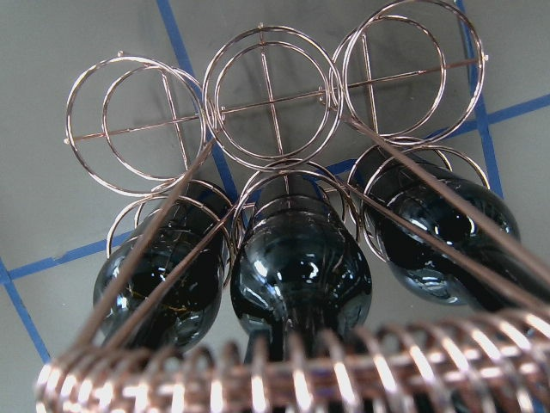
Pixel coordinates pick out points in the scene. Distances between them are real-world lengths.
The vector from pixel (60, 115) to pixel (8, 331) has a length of twenty-three centimetres.
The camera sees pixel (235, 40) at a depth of thirty-four centimetres.
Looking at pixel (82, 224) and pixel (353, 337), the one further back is pixel (82, 224).
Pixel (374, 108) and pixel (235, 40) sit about thirteen centimetres from each other.
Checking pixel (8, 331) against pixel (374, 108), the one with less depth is pixel (374, 108).
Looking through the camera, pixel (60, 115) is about thirty-six centimetres away.
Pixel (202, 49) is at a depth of thirty-four centimetres.
